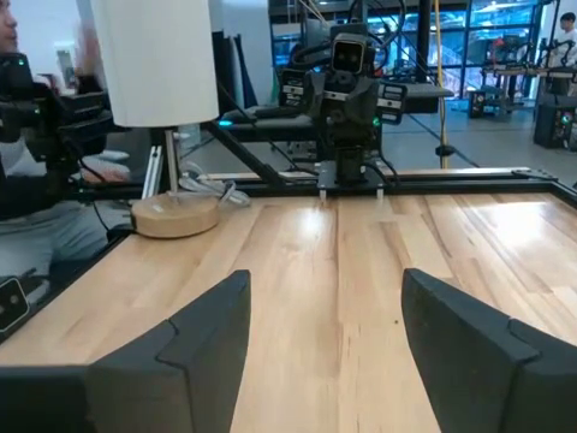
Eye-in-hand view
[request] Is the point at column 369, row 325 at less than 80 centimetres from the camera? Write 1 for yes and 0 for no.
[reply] 1
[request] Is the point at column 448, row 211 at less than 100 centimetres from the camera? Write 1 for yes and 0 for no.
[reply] 1
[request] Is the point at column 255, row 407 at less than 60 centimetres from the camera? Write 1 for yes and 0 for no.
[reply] 1
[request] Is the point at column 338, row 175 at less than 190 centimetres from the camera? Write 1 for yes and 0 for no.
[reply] 1
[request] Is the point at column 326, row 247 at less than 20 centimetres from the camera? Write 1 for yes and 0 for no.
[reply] 0
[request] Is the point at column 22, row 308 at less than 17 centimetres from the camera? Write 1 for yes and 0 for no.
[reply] 0
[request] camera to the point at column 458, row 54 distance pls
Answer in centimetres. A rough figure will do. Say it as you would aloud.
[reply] Four hundred sixty centimetres
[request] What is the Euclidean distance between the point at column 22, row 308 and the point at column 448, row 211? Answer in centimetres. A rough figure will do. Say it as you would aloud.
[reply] Sixty-one centimetres
